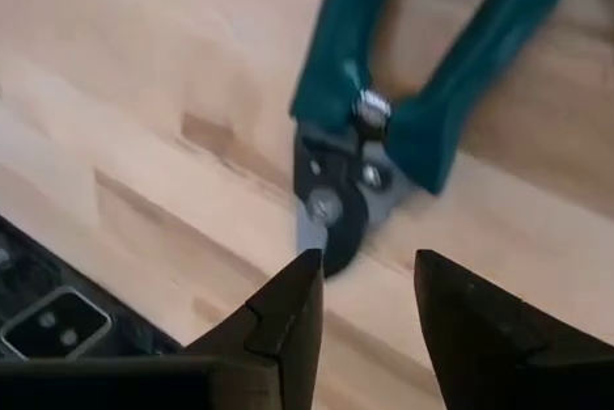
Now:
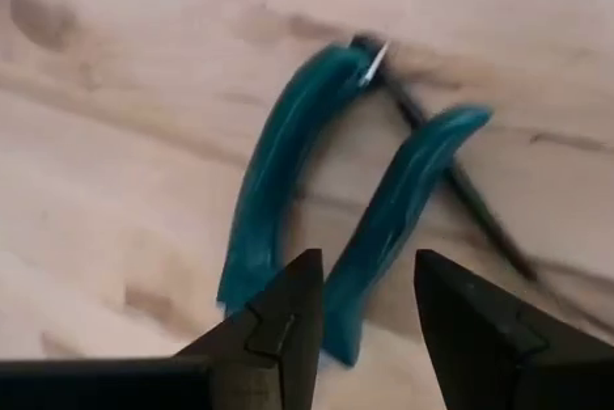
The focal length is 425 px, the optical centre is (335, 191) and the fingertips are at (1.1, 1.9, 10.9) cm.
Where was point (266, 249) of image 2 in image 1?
[350, 60]
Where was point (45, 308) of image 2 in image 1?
[100, 142]
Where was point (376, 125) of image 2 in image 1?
out of view
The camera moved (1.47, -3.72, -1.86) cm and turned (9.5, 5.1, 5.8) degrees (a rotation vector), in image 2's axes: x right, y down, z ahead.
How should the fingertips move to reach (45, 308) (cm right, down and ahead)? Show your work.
In image 1: (100, 142)
Lens distortion: small
With the camera's turn undone = (100, 142) rotated by (-9.5, -5.1, -5.8) degrees = (48, 239)
Disparity in y = 239 - 308 = -69 px
Pixels from centre = 239 - 191 = 48 px
Depth = (focal length * move down - pixels from centre * move ahead) / disparity = (425 * (-3.72) - 48 * (-1.86)) / (-69) = (-1581 - (-89.28)) / (-69) = -1491.72 / (-69) = 21.6 cm
Right of the camera ≈ -15.0 cm
Down from the camera ≈ 6.0 cm
Offset = (right, down, depth) - fingertips = (-15.0, 6.0, 21.6) - (1.1, 1.9, 10.9) = (-16.1, 4.1, 10.7) cm
Between the fingers? no
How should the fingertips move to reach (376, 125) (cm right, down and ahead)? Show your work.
In image 1: out of view, so can't triangulate
Depth ≈ 11.9 cm
Right of the camera = (x - centre x) * depth / focal length = (376 - 335) * 11.9 / 425 = 1.1 cm
Down from the camera = (y - centre y) * depth / focal length = (125 - 191) * 11.9 / 425 = -1.8 cm
Offset = (right, down, depth) - fingertips = (1.1, -1.8, 11.9) - (1.1, 1.9, 10.9) = (0.0, -3.7, 1.0) cm
Between the fingers? no
